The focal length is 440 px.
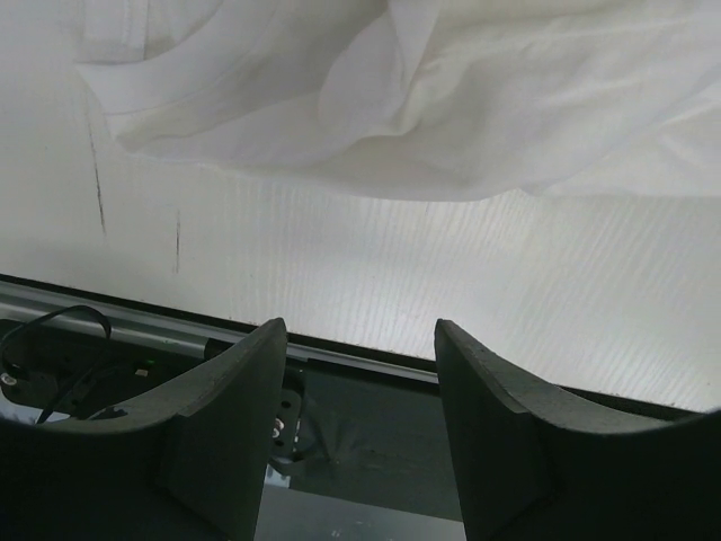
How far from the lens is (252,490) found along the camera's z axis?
10.7 cm

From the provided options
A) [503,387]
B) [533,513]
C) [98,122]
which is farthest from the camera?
[98,122]

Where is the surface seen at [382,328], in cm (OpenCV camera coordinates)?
(1.1, 2.9, 25.7)

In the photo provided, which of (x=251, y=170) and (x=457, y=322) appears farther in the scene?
(x=457, y=322)

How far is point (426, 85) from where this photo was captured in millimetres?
181

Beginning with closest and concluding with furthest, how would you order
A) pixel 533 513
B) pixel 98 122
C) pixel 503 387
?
pixel 533 513, pixel 503 387, pixel 98 122

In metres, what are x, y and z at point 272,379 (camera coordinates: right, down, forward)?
(-0.027, 0.029, 0.127)

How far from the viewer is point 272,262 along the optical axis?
239mm

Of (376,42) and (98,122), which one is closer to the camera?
(376,42)

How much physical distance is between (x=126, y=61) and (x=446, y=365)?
18.0 centimetres

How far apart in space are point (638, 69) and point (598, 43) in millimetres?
19

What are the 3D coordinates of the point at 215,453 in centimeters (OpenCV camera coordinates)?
(-2.8, 3.3, 8.2)

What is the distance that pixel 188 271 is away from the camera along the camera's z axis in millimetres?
246

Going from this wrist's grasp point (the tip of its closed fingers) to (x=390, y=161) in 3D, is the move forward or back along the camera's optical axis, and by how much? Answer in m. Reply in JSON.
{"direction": "forward", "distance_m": 0.048}

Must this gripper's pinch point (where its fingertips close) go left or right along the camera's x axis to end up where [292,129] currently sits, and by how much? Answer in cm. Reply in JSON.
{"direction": "left", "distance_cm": 3.0}

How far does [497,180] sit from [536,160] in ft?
0.061

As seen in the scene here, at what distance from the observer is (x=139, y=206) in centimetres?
22.7

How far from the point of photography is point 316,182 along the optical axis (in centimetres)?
20.7

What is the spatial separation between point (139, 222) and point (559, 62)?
0.212 meters

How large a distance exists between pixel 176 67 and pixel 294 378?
0.604 ft

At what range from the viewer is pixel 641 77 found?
172 mm

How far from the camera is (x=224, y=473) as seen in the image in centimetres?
8.6

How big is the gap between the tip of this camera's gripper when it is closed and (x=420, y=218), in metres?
0.087

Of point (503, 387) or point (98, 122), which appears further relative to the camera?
point (98, 122)

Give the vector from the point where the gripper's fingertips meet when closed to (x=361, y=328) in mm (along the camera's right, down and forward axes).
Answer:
(0, 12, 109)

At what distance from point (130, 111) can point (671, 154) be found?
0.772ft

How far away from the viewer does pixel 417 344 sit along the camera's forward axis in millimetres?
261
